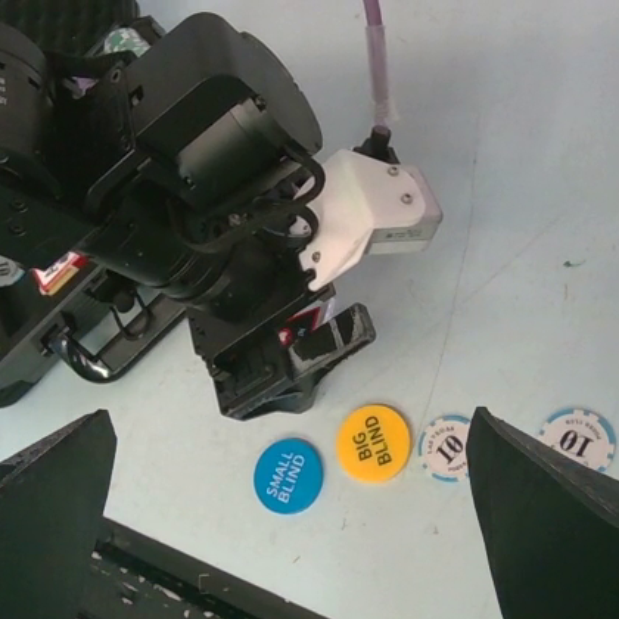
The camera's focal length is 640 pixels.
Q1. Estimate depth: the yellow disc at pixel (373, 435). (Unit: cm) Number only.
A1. 41.1

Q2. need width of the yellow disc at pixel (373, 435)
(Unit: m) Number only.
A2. 0.048

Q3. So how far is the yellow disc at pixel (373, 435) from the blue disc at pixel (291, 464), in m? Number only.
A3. 0.061

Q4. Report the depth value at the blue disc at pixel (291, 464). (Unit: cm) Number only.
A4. 43.0

